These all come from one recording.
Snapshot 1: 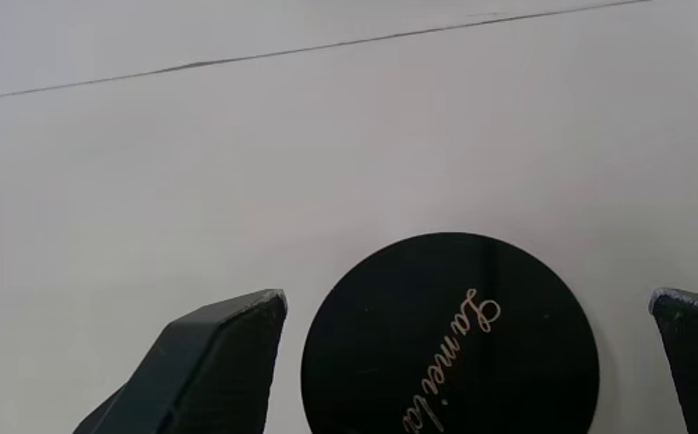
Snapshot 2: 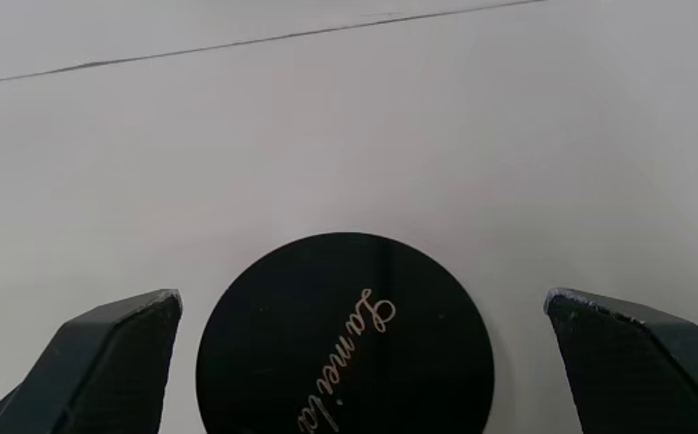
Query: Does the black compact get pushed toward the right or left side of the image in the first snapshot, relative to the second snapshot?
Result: Right.
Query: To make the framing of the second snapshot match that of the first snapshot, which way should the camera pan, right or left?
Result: Left.
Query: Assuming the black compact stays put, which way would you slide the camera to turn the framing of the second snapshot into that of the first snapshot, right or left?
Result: Left.
